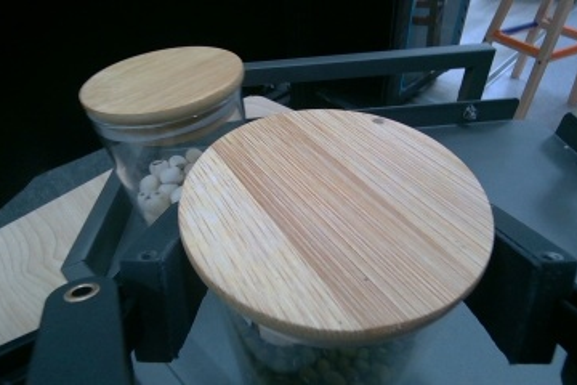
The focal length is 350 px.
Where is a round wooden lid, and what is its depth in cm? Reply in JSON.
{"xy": [335, 218], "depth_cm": 6.5}
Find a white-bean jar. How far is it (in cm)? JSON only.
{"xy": [159, 100], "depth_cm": 12.2}
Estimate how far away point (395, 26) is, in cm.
112.0
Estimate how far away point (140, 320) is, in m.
0.07
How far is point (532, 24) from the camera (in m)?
1.52
